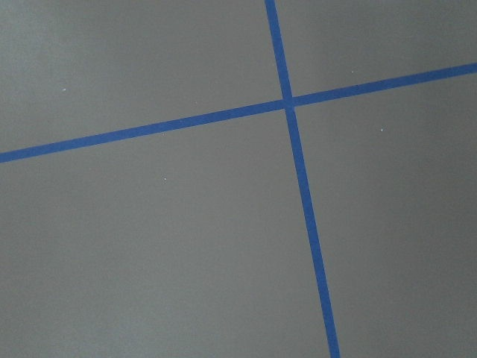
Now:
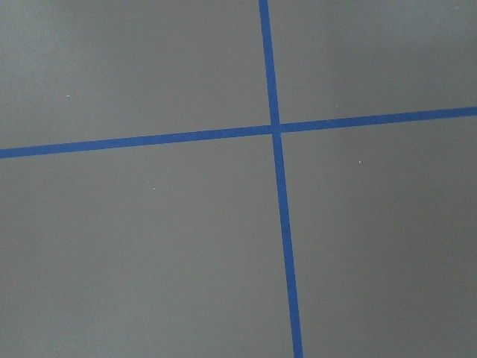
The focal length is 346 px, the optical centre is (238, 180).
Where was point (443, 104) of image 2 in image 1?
[467, 59]
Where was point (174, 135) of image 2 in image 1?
[180, 120]
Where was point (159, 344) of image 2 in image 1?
[187, 338]
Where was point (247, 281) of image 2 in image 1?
[272, 266]
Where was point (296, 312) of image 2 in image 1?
[326, 293]
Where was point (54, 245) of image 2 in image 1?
[69, 247]
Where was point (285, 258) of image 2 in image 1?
[310, 239]
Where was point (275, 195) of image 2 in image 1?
[294, 174]
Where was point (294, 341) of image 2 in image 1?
[327, 323]
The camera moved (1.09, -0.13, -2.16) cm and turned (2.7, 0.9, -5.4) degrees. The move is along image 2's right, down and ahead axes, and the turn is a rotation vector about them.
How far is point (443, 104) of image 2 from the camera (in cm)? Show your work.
In image 1: (467, 59)
Lens distortion: small
With the camera's turn undone = (467, 59) rotated by (-2.7, -0.9, 5.4) degrees = (466, 99)
Parallax in x = 466 - 443 = 23 px
Pixels from centre = 466 - 238 = 228 px
Depth = (focal length * move right - pixels from centre * move ahead) / parallax = (346 * 1.09 - 228 * (-2.16)) / 23 = (377.14 - (-492.48)) / 23 = 869.62 / 23 = 37.8 cm
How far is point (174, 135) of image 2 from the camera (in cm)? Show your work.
In image 1: (180, 120)
Lens distortion: small
With the camera's turn undone = (180, 120) rotated by (-2.7, -0.9, 5.4) degrees = (180, 131)
Parallax in x = 180 - 174 = 6 px, too small to triangulate
Depth by eye ≈ 38.4 cm
